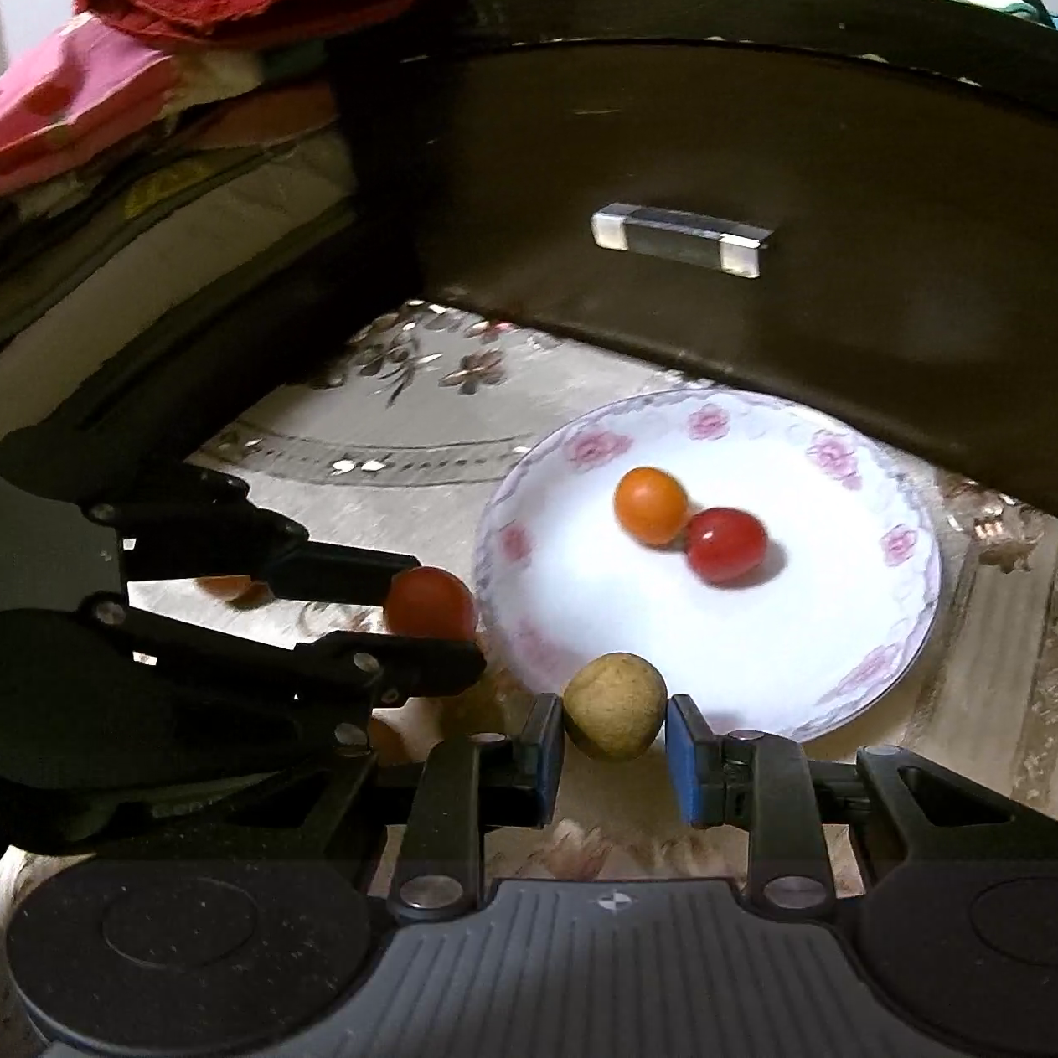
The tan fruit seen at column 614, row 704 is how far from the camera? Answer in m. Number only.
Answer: 0.139
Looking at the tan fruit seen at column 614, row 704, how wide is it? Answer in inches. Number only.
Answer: 1.0
